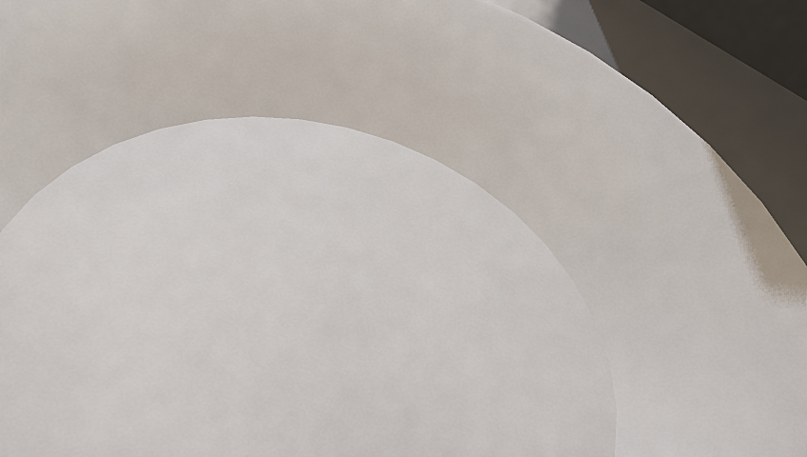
**Question:** please estimate depth for point 665,408
In m, please. Format: JSON
**Answer:** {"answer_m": 0.25}

**Question:** please estimate depth for point 482,423
In m, please. Format: JSON
**Answer:** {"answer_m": 0.24}

**Question:** please estimate depth for point 333,341
In m, please. Format: JSON
**Answer:** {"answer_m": 0.25}

**Question:** please estimate depth for point 323,230
In m, please. Format: JSON
**Answer:** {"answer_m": 0.27}

**Question:** please estimate depth for point 635,173
In m, please. Format: JSON
**Answer:** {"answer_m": 0.29}

**Question:** please estimate depth for point 29,337
In m, please. Format: JSON
**Answer:** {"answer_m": 0.23}

**Question:** Tell me how far into the scene point 434,196 sits, measured from the camera. In m, please. Format: JSON
**Answer:** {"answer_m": 0.28}

**Question:** Say how far point 323,230 is from point 29,337. In m, please. Format: JSON
**Answer:** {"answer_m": 0.07}

